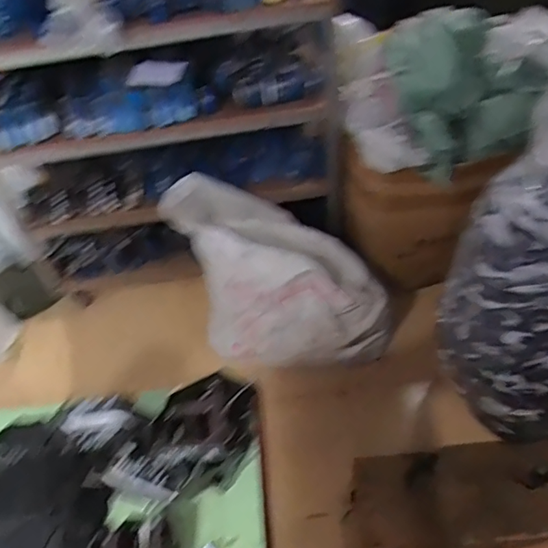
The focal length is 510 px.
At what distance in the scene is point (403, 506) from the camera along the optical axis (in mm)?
1346

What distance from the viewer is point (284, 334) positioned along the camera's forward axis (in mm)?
1583

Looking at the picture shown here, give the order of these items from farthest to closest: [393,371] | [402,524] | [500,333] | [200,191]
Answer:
[393,371] → [200,191] → [402,524] → [500,333]

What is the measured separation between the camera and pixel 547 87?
49.29 inches

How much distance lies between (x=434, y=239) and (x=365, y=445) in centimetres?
73.4

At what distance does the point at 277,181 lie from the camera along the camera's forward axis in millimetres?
1706

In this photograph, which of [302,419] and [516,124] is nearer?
[516,124]

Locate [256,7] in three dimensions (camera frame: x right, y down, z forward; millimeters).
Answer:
(-42, -657, 1266)

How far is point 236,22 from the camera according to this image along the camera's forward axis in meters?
1.306

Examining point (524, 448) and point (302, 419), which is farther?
point (302, 419)

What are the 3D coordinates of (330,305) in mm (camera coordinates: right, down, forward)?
(168, 94, 1536)

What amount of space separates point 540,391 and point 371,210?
2.319 feet

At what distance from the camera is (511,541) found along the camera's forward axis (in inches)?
48.92

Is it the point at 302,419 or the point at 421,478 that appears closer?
the point at 421,478

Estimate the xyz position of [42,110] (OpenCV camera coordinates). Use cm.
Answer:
(-66.0, -46.6, 146.5)

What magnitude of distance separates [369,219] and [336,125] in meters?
0.322

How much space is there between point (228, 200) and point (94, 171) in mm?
474

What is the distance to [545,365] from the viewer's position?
120.2 cm

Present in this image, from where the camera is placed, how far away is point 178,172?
1.691m

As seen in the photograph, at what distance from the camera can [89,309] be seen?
6.432 feet

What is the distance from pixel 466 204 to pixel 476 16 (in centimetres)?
48.6

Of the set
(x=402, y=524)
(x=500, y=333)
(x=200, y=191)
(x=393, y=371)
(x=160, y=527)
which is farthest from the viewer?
(x=393, y=371)

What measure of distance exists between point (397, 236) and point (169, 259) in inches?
32.50
